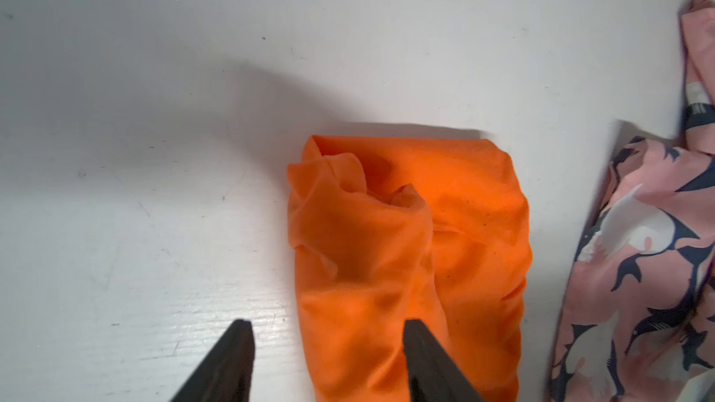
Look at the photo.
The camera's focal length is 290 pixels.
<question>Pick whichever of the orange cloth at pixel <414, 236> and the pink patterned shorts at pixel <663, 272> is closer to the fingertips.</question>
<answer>It's the orange cloth that's closer.</answer>
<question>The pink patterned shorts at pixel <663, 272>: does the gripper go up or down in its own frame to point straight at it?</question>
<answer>The gripper should go down.</answer>
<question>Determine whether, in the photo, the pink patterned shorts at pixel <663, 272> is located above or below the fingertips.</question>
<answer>The pink patterned shorts at pixel <663, 272> appears above the fingertips in the photo.</answer>
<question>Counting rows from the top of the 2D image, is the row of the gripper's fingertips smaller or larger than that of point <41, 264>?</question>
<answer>The row number is larger for the gripper's fingertips.</answer>
